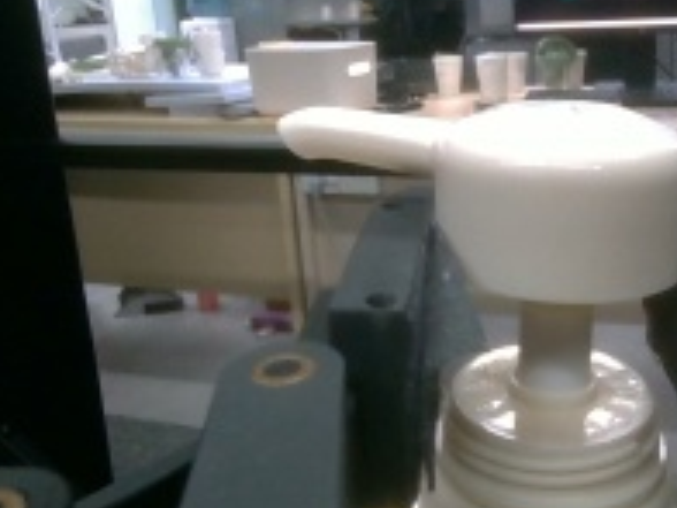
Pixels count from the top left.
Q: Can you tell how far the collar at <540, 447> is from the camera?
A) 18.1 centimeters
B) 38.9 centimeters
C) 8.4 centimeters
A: C
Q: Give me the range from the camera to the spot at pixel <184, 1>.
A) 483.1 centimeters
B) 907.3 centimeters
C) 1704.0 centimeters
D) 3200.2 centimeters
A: A
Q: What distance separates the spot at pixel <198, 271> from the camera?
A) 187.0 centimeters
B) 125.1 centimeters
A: A
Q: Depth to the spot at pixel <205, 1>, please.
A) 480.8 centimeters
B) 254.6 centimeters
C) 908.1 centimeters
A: A
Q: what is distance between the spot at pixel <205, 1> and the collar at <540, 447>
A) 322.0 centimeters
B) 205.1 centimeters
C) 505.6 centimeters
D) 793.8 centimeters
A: C
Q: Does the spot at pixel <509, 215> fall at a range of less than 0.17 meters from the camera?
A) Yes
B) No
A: A
